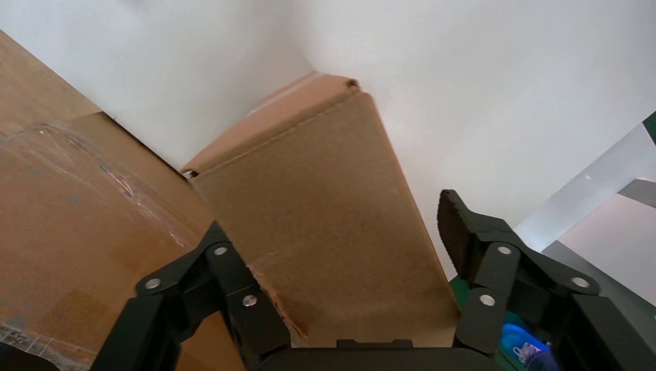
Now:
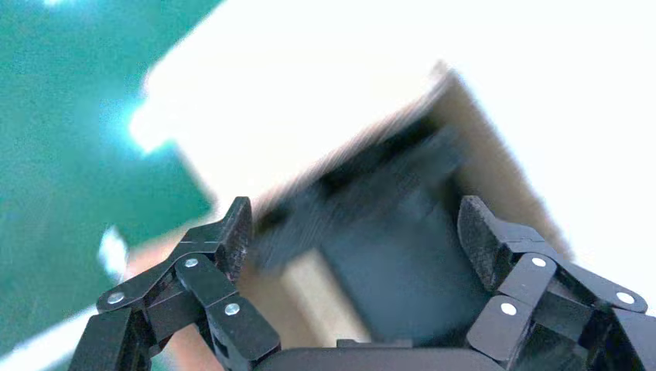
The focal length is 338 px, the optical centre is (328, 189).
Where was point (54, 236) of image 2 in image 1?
out of view
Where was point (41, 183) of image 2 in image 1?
out of view
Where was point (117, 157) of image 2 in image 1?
out of view
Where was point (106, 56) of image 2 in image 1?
out of view
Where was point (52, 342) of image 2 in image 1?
out of view
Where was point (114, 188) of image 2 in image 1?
out of view
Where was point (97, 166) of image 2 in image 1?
out of view
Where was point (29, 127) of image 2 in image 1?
out of view
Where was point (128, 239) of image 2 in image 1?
out of view
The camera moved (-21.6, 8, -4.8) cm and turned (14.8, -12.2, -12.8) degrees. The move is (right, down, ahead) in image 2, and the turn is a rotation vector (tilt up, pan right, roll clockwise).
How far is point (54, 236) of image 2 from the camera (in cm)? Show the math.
Same point in image 1: out of view, so can't triangulate
Depth by eye: about 42.9 cm
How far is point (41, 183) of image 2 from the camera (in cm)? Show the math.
Same point in image 1: out of view, so can't triangulate
Depth by eye: about 41.7 cm
